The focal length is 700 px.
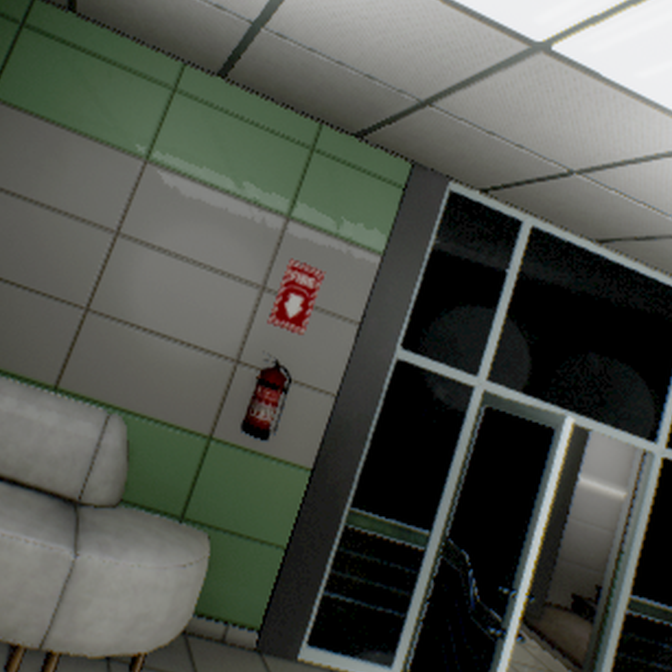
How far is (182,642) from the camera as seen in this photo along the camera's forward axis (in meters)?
4.43

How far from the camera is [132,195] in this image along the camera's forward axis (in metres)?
4.21

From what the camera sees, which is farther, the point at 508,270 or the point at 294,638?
the point at 508,270

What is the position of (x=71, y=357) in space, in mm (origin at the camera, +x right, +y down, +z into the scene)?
(-1611, 110, 4186)

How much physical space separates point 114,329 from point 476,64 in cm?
260

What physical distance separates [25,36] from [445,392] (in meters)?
3.64

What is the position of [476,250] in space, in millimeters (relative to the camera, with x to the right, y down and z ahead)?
(987, -653, 5123)

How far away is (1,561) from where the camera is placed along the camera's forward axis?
330 centimetres

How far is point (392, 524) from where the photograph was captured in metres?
5.06

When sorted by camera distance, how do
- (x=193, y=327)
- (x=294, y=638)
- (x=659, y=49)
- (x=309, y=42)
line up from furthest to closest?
1. (x=294, y=638)
2. (x=193, y=327)
3. (x=309, y=42)
4. (x=659, y=49)

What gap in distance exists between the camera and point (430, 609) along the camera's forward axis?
514cm

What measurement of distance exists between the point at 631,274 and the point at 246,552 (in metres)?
3.49

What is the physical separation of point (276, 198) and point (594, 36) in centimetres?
239

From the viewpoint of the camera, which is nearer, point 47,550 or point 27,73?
point 47,550

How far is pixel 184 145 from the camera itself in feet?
14.1

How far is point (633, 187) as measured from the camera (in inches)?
158

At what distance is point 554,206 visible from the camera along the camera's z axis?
482 cm

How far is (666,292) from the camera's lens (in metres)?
5.73

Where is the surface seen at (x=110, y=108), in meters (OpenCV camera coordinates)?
(-1.42, -1.43, 4.10)

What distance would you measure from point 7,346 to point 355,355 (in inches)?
86.4

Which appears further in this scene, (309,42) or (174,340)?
(174,340)

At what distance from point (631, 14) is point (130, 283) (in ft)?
10.1

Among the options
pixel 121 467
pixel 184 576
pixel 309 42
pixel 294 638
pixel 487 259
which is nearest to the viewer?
pixel 309 42
